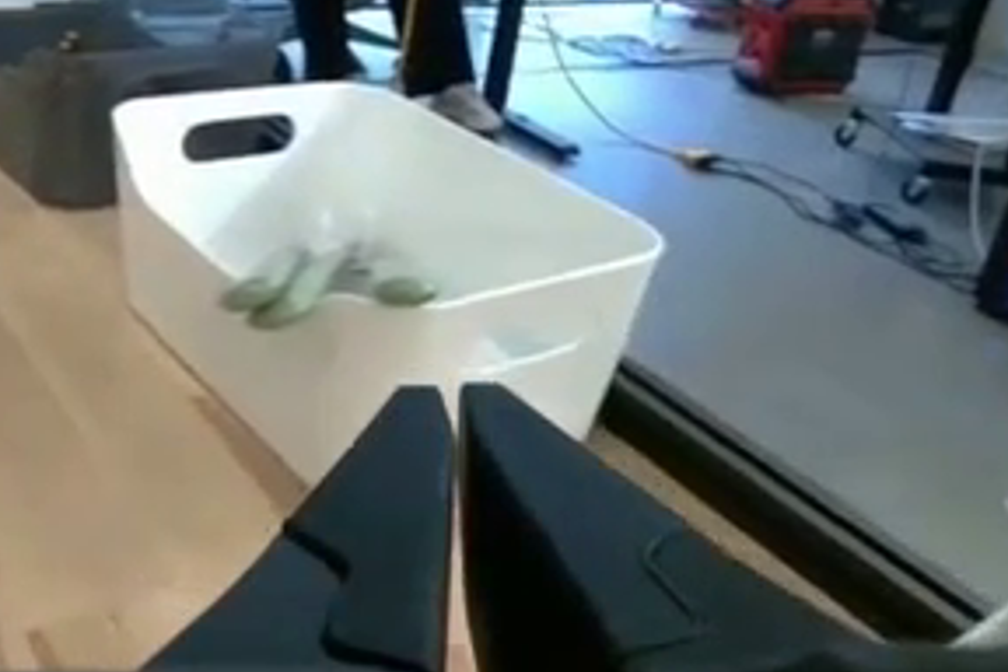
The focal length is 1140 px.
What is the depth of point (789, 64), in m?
4.196
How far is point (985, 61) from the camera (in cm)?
387.1
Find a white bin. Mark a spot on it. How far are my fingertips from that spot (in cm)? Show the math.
Where the fingertips would meet: at (460, 432), depth ≈ 10.9 cm
White bin: at (516, 243), depth ≈ 46.2 cm
Forward = object depth - fingertip depth = 46.2 - 10.9 = 35.3 cm
Right of the fingertips ≈ 5.7 cm
Down from the fingertips ≈ -1.7 cm
Distance = √(forward² + right² + down²) = √(35.3² + 5.7² + (-1.7)²) = 35.8 cm
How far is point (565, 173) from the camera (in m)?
3.184
